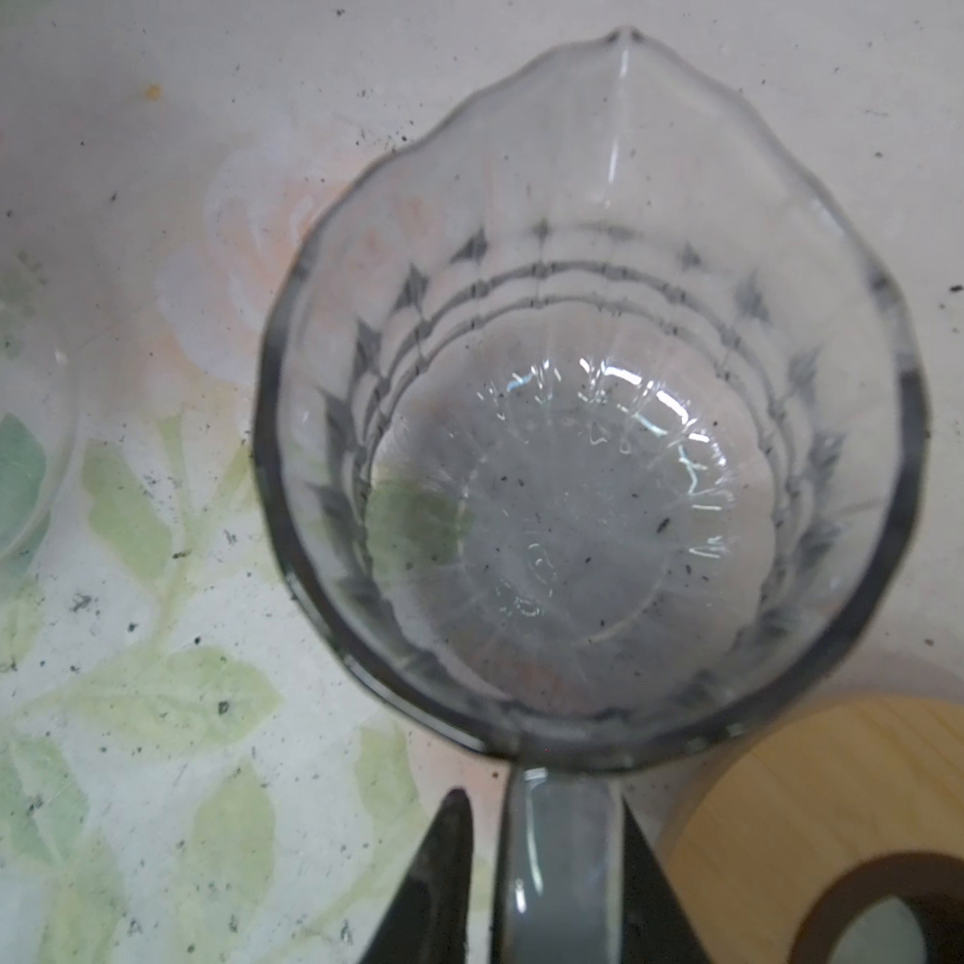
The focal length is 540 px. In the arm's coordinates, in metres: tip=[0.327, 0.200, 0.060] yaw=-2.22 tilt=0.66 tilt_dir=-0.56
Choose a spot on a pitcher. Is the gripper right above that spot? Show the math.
Pitcher: pixel (592, 418)
Going straight down, the gripper lands at: (524, 819)
Gap right in the picture ≈ 0.017 m
Gap up in the picture ≈ 0.087 m
Picture right, in the arm's axes = (cos(yaw), sin(yaw)) = (cos(-2.22), sin(-2.22)) = (-0.605, -0.797)
Picture up, in the arm's axes = (-sin(yaw), cos(yaw)) = (0.797, -0.605)
Move = gap right · picture right + gap up · picture up = 0.017 · (-0.605, -0.797) + 0.087 · (0.797, -0.605) = (0.059, -0.066) m
Goal = tip + move = (0.327, 0.200) + (0.059, -0.066) = (0.386, 0.134) m
Length of the move = √(0.059² + (-0.066)²) = 0.089 m
Lined up (within 0.02 m)? 0.089 ≥ 0.02, so no
